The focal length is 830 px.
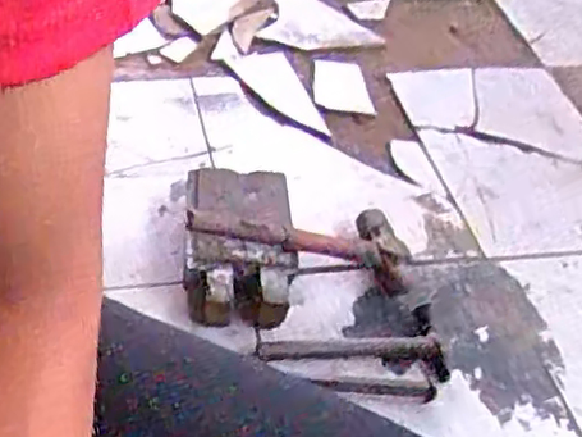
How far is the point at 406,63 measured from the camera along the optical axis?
1.327 metres

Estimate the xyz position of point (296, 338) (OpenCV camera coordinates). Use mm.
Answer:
(6, 130, 896)

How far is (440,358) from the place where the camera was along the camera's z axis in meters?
0.910

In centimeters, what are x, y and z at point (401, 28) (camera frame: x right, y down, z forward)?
(17.7, -30.7, 140.4)

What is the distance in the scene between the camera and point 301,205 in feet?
3.344

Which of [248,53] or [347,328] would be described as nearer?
[347,328]

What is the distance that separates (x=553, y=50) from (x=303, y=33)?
0.438 metres

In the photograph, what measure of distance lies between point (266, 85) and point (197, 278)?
44.2 centimetres

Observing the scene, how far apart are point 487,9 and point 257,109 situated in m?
0.494

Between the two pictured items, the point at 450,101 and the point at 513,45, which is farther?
the point at 513,45

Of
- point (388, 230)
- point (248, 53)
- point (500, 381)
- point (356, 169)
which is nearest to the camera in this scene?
point (500, 381)

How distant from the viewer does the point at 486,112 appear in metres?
1.197

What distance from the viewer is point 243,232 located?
0.928 m

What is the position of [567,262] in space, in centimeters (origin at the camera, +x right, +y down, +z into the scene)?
(33.9, 5.5, 106.4)

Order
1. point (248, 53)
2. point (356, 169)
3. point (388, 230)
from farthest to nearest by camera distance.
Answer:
point (248, 53) > point (356, 169) > point (388, 230)

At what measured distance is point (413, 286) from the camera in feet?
3.186

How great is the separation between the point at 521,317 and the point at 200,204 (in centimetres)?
38.3

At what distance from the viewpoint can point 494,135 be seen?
45.93 inches

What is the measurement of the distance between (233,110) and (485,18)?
49.4 centimetres

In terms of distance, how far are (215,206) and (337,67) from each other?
43.3cm

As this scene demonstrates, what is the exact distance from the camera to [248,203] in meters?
0.964

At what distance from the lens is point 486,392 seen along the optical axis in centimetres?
89.6
